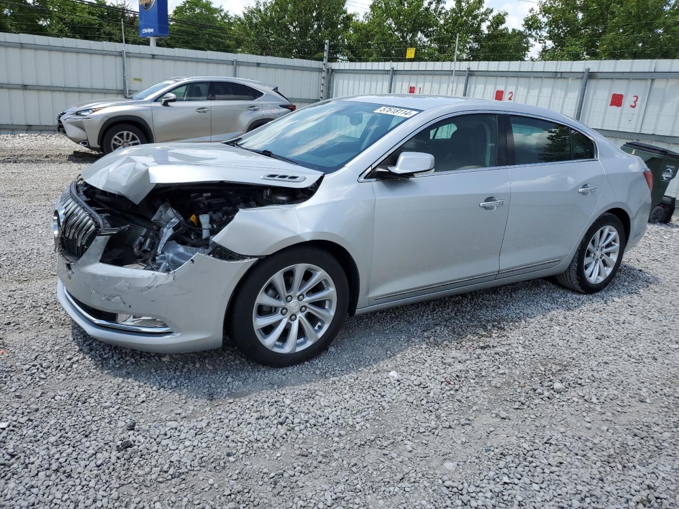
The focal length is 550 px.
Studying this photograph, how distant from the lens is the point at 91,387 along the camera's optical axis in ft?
10.3

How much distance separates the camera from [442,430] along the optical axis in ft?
9.97

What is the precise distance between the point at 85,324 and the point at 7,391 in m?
0.53

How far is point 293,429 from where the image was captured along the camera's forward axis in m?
2.95

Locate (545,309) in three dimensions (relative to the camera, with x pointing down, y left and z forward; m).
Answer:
(0.49, -1.82, 4.82)

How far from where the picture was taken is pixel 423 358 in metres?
3.80

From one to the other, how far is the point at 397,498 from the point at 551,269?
301cm

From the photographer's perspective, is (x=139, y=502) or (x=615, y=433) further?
(x=615, y=433)

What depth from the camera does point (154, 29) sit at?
17.3 m

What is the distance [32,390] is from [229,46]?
54679 millimetres

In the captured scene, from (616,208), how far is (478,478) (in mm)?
3455

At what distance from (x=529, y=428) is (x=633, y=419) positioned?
711mm

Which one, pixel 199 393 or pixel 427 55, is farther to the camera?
pixel 427 55

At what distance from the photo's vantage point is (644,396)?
3539mm

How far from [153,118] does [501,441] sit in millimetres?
9378

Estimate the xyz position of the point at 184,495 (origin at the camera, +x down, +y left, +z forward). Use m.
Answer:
(1.08, 0.69, 2.44)

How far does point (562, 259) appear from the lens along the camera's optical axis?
16.0 ft

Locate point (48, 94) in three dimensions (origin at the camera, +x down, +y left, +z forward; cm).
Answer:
(-423, 769, 1442)

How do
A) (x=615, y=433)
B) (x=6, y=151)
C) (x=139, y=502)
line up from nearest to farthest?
(x=139, y=502) < (x=615, y=433) < (x=6, y=151)

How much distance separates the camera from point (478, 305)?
4793 millimetres

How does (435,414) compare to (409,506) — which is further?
(435,414)

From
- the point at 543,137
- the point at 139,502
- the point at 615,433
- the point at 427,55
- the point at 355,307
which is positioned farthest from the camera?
the point at 427,55

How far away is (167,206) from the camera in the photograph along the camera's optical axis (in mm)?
3535
